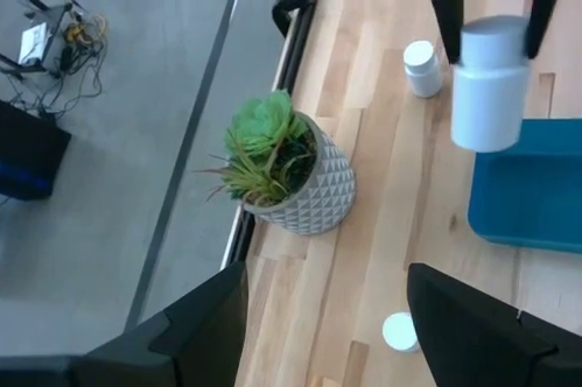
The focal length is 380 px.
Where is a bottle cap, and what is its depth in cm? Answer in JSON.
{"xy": [420, 57], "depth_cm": 45.6}
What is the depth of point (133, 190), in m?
2.054
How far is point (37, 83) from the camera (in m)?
2.819
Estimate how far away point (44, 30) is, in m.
2.706
